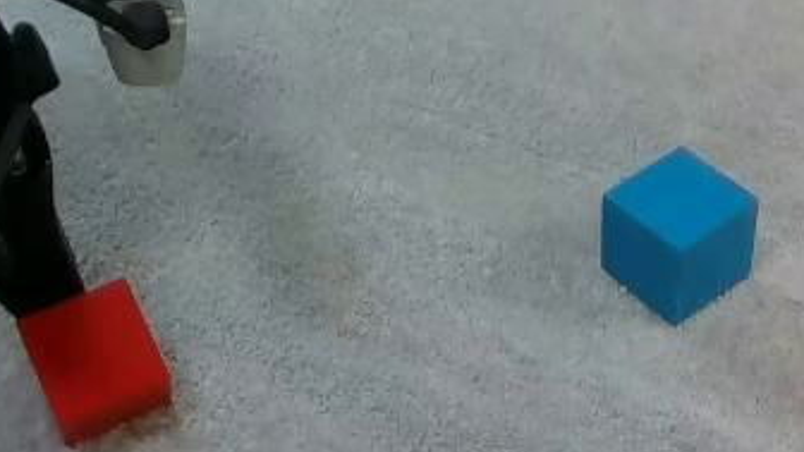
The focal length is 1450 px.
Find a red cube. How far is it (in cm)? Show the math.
Position in the image: (96, 359)
Opposite edges: (72, 301), (124, 424)
Apparent span = √((124 - 72)² + (424 - 301)²) = 134 px
Real span ≈ 4.7 cm
Depth = focal length · real span / apparent span = 1450 · 4.7 / 134 = 50.9 cm
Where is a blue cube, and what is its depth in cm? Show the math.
Position in the image: (678, 235)
Opposite edges: (624, 178), (733, 286)
Apparent span = √((733 - 624)² + (286 - 178)²) = 153 px
Real span ≈ 5.7 cm
Depth = focal length · real span / apparent span = 1450 · 5.7 / 153 = 54.0 cm
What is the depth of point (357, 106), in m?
0.637
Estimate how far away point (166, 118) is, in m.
0.639
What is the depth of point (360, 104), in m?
0.638
